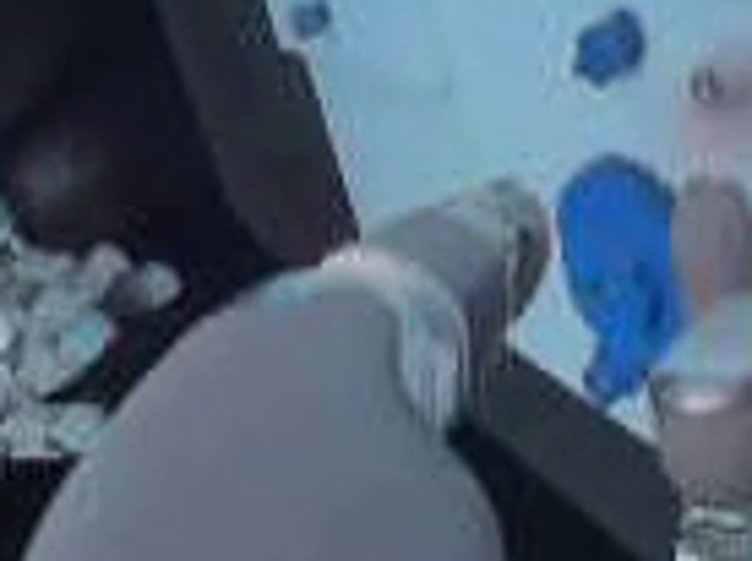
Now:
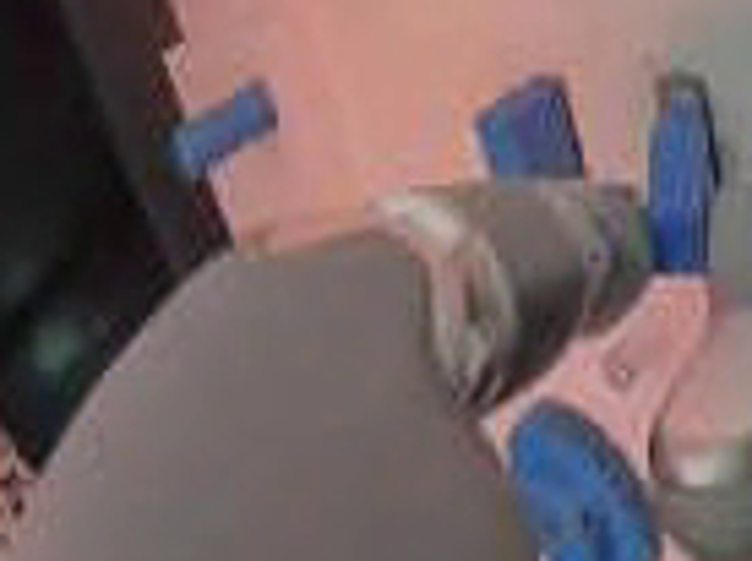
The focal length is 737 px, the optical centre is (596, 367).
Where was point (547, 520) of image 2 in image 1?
[594, 277]
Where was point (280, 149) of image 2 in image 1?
out of view
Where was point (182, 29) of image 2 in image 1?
out of view
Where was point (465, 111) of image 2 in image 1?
out of view
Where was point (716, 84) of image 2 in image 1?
out of view
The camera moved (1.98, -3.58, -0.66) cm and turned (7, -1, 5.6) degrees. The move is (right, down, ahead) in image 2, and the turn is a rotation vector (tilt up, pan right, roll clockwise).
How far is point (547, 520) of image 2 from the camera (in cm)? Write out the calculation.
In image 1: (594, 277)
Lens distortion: too large to triangulate
Estimated depth ≈ 24.0 cm
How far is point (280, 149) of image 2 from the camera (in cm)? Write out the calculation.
In image 1: out of view, so can't triangulate
Estimated depth ≈ 27.4 cm
